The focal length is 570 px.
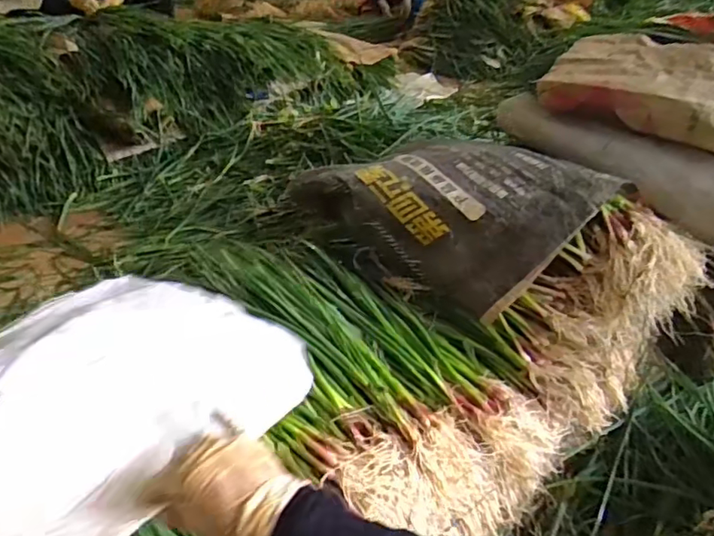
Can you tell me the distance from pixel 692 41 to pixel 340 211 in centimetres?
74.6

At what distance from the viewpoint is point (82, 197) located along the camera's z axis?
6.269ft

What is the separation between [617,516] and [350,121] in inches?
54.87

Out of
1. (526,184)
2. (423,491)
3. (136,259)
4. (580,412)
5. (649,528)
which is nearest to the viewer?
(423,491)

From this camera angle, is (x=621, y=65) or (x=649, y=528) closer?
(x=649, y=528)

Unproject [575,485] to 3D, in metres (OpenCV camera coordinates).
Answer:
(0.330, 0.329, 0.850)

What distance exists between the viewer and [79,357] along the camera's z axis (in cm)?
67.3

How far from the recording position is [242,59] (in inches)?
83.44

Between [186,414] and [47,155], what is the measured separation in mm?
1522

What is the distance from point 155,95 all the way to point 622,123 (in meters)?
1.500

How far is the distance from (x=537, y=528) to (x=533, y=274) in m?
0.384

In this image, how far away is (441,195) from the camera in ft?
3.326

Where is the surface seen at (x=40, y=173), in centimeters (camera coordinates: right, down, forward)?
(-96.8, -29.0, 182.9)

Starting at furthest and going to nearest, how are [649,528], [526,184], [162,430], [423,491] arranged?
[526,184]
[649,528]
[423,491]
[162,430]

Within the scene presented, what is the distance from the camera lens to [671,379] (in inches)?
37.71

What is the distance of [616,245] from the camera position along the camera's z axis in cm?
87.4

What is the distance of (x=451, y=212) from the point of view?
39.15 inches

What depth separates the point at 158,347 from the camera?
2.328 feet

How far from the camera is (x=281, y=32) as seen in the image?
239.2cm

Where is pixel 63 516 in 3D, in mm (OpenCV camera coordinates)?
(-245, 207, 498)

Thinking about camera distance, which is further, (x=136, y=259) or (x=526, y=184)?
(x=136, y=259)

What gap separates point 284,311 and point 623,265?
0.518 metres

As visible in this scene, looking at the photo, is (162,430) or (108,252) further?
(108,252)
